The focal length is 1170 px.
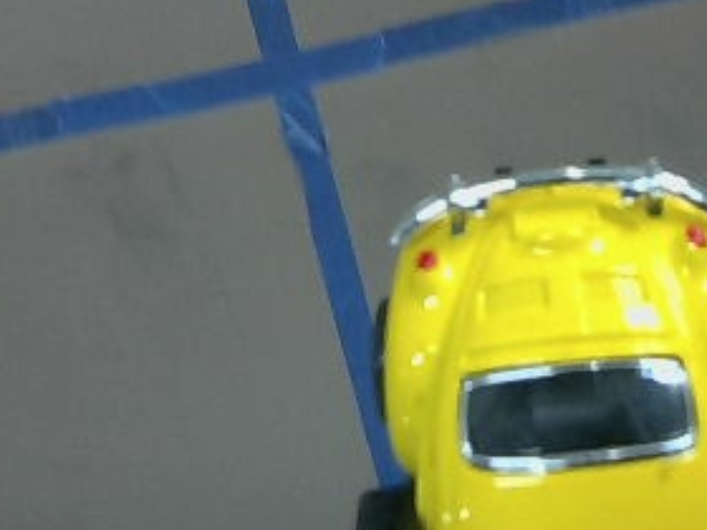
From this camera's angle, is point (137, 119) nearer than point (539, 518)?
No

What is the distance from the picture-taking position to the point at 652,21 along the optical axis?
296 millimetres

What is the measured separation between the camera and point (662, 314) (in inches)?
5.51

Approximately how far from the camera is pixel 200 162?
1.050 ft

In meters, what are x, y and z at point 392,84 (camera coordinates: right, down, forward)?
(0.010, -0.048, 0.308)

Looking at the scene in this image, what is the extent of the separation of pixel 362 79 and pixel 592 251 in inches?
6.76

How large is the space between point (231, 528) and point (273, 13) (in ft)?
0.487

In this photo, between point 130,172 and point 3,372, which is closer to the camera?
point 130,172

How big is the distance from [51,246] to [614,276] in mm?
220

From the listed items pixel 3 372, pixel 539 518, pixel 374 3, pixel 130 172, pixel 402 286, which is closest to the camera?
pixel 539 518

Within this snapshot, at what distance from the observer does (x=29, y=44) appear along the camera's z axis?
0.315m

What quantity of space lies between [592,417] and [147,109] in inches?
8.19

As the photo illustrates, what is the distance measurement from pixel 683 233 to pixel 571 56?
0.525 ft

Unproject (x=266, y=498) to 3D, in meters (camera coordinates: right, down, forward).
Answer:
(-0.024, 0.066, 0.349)

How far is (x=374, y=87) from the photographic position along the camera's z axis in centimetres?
30.9

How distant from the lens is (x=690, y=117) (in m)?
0.303

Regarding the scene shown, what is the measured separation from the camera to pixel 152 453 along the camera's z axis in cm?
34.7

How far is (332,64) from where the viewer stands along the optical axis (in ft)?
1.012

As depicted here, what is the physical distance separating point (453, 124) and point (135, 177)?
0.087 meters

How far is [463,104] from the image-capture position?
1.010ft

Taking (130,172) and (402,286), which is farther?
(130,172)

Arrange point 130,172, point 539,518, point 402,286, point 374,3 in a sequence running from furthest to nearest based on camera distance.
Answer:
1. point 130,172
2. point 374,3
3. point 402,286
4. point 539,518

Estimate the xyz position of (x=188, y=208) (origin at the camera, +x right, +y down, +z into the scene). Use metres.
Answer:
(-0.044, -0.016, 0.324)
